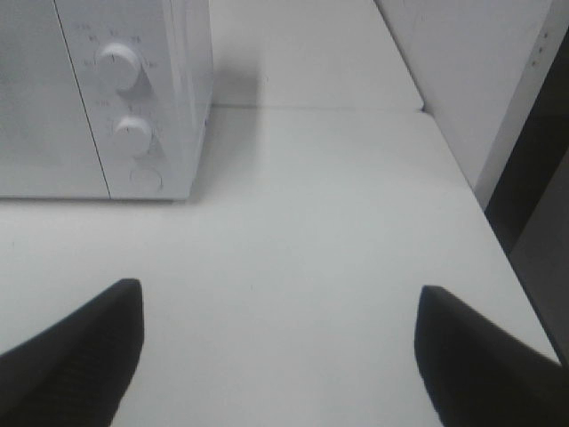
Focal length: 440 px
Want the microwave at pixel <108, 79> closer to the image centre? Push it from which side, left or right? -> Left
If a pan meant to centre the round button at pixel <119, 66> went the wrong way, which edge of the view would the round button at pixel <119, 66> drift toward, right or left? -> Left
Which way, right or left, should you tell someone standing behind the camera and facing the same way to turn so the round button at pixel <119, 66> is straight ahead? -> Left
